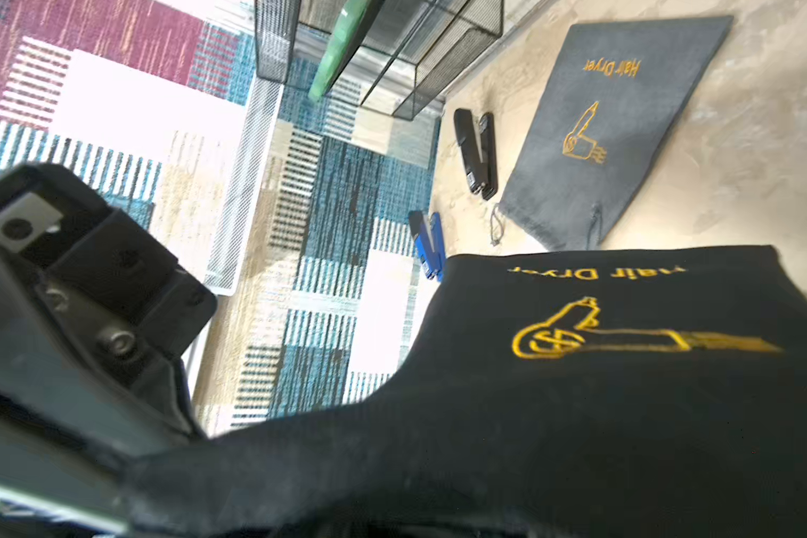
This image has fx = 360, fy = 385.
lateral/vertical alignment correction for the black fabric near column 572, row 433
Adjust 2.4 cm right and 2.6 cm up.
